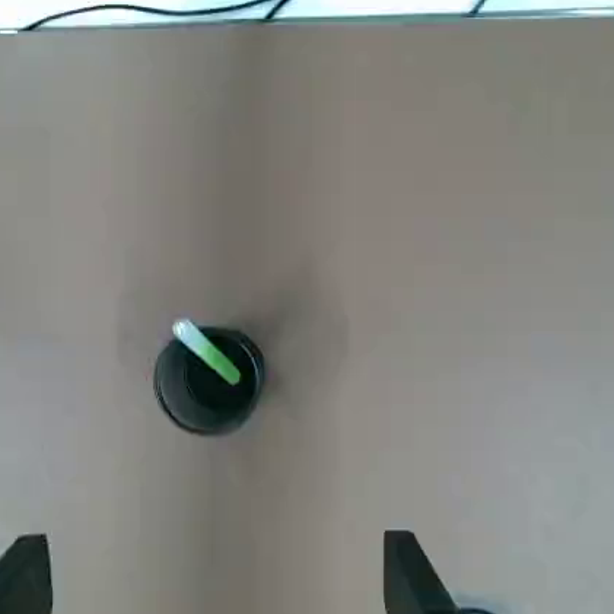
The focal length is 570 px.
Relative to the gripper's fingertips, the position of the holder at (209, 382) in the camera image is higher.
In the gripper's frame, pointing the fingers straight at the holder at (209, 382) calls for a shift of 3 cm to the left and 3 cm down.
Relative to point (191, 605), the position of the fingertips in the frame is higher.
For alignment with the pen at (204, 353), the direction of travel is left.
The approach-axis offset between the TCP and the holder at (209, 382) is 38 cm.
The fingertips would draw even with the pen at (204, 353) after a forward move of 31 cm.
